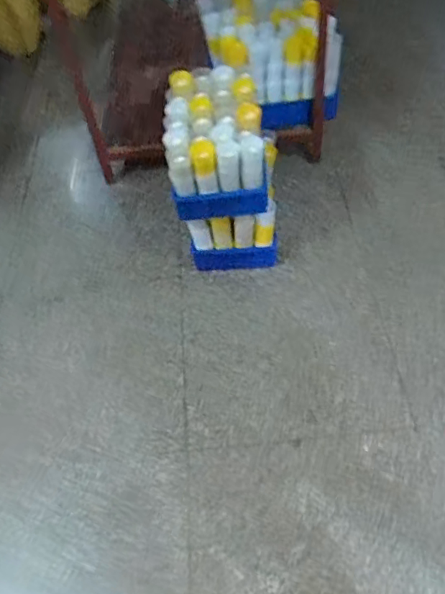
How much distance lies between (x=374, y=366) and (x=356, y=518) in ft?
1.354

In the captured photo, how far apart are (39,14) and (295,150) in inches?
51.71

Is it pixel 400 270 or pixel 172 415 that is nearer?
pixel 172 415

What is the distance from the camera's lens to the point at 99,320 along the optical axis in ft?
5.124

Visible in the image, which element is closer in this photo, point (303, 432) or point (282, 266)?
point (303, 432)

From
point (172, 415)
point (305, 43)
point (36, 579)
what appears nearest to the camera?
point (36, 579)

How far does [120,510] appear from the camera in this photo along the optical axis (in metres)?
1.283

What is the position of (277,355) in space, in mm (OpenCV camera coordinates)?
(156, 166, 1506)

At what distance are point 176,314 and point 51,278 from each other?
43.2cm

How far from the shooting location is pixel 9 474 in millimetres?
1347

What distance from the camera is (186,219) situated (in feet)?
4.914

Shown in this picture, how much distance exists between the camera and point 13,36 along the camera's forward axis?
7.554 ft

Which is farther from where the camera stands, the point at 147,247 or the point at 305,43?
the point at 147,247

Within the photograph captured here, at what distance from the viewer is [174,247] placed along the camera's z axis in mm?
1681

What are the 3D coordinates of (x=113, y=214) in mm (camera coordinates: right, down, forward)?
(-372, -284, 1824)

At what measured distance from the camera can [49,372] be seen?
1.496 meters

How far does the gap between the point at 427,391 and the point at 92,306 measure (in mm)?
974

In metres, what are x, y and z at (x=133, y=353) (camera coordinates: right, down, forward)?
(-0.256, 0.161, 1.527)

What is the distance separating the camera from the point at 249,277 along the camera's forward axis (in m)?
1.635

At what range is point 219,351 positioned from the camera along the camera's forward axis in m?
1.524

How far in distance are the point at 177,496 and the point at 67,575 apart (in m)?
0.290

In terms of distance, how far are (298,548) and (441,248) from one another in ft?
3.115

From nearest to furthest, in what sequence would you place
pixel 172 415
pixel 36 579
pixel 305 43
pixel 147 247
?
pixel 36 579 → pixel 172 415 → pixel 305 43 → pixel 147 247
